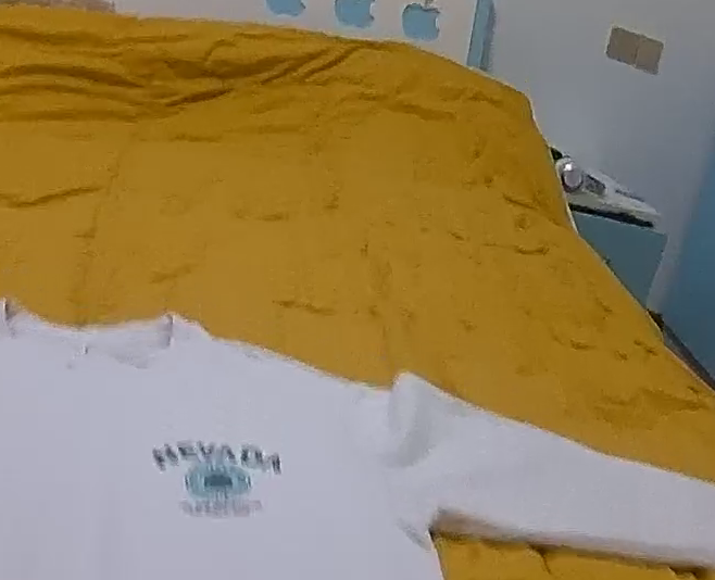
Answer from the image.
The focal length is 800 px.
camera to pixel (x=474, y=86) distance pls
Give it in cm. It's about 185.7 cm away.
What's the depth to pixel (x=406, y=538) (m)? The depth is 0.518 m.
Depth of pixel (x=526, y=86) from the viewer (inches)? 84.2 in.
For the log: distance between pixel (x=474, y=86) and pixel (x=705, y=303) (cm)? approx 98.6 cm
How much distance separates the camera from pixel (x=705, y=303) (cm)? 224.7 cm.
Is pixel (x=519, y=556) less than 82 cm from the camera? yes
